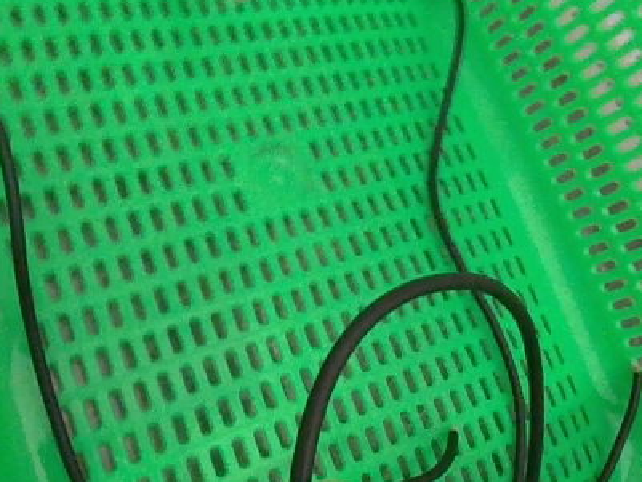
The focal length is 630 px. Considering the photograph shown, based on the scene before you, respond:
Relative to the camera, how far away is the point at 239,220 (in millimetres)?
192

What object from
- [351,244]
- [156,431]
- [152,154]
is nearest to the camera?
[156,431]

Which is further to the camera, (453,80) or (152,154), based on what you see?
(453,80)

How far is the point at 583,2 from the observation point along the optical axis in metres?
0.223

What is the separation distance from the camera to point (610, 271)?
22.8cm

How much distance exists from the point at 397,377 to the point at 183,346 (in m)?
0.068

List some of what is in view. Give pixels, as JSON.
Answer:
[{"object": "black cable", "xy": [338, 364]}]

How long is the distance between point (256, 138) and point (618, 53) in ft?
0.407

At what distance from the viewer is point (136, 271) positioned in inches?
6.80

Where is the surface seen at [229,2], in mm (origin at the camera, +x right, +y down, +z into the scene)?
(-31, -81, 220)

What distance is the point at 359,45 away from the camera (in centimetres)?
23.7

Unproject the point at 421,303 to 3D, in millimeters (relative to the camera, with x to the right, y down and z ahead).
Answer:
(33, 21, 208)

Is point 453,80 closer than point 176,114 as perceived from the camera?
No

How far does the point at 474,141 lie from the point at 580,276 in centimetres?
6.4

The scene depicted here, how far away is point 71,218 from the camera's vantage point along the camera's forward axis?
170 mm

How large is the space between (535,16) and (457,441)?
154 mm

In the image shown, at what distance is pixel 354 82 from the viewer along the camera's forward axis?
231 mm

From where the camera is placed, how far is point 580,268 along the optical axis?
0.769ft
